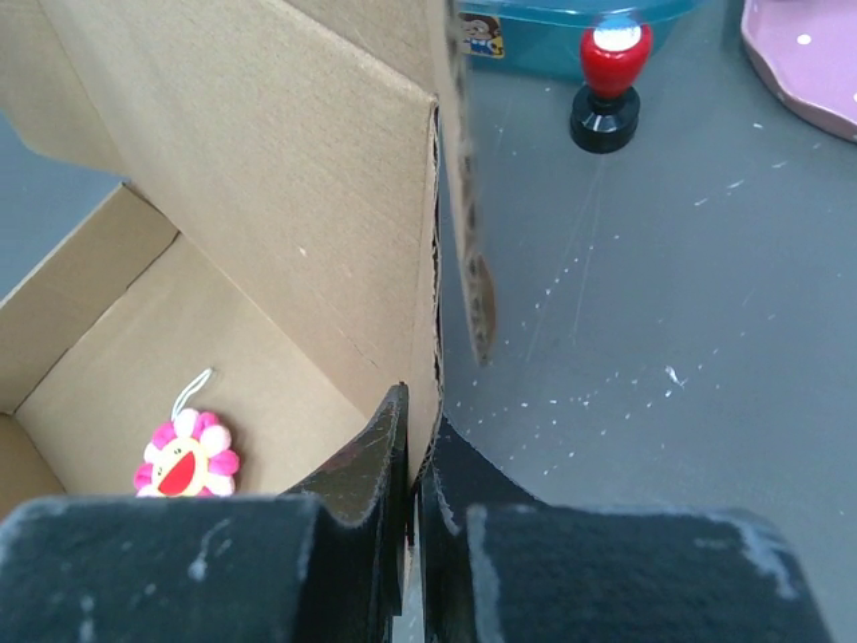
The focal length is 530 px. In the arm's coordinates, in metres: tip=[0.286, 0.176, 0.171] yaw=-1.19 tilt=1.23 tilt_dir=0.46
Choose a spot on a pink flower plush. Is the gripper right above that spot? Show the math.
Pink flower plush: pixel (189, 458)
Spot straight below the gripper: (479, 456)
Gap right in the picture ~ -0.170 m
Gap up in the picture ~ -0.001 m
Picture right, in the arm's axes = (cos(yaw), sin(yaw)) = (cos(-1.19), sin(-1.19)) = (0.372, -0.928)
Picture up, in the arm's axes = (-sin(yaw), cos(yaw)) = (0.928, 0.372)
Move = gap right * picture right + gap up * picture up = -0.170 * (0.372, -0.928) + (-0.001) * (0.928, 0.372) = (-0.064, 0.157) m
New position = tip + move = (0.286, 0.176) + (-0.064, 0.157) = (0.222, 0.333) m
Length of the move = sqrt((-0.064)**2 + 0.157**2) = 0.170 m
Lined up (within 0.02 m)? 0.170 >= 0.02, so no
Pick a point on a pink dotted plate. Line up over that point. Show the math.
Pink dotted plate: pixel (798, 40)
Spot straight below the gripper: (479, 456)
Gap right in the picture ~ 0.203 m
Gap up in the picture ~ 0.235 m
Picture right, in the arm's axes = (cos(yaw), sin(yaw)) = (cos(-1.19), sin(-1.19)) = (0.372, -0.928)
Picture up, in the arm's axes = (-sin(yaw), cos(yaw)) = (0.928, 0.372)
Move = gap right * picture right + gap up * picture up = 0.203 * (0.372, -0.928) + 0.235 * (0.928, 0.372) = (0.294, -0.101) m
New position = tip + move = (0.286, 0.176) + (0.294, -0.101) = (0.580, 0.075) m
Length of the move = sqrt(0.294**2 + (-0.101)**2) = 0.311 m
Lined up to begin with (within 0.02 m)? 0.311 >= 0.02, so no
